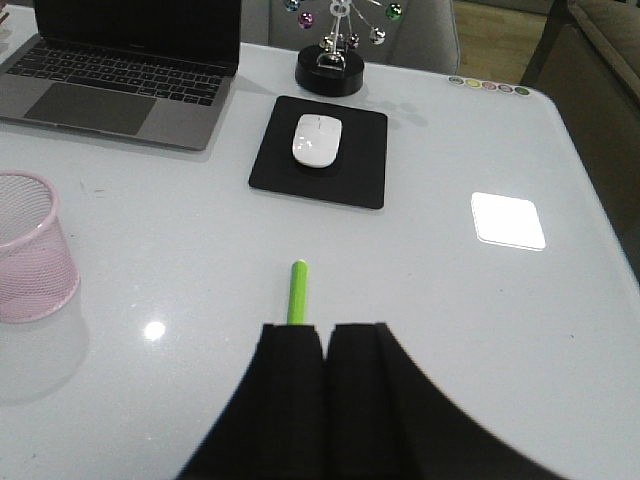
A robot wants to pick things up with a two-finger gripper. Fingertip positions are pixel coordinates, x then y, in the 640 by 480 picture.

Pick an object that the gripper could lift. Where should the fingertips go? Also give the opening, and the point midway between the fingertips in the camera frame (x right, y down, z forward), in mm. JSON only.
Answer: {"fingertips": [[286, 141], [345, 152]], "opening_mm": 78, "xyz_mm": [-1, -105, 639]}

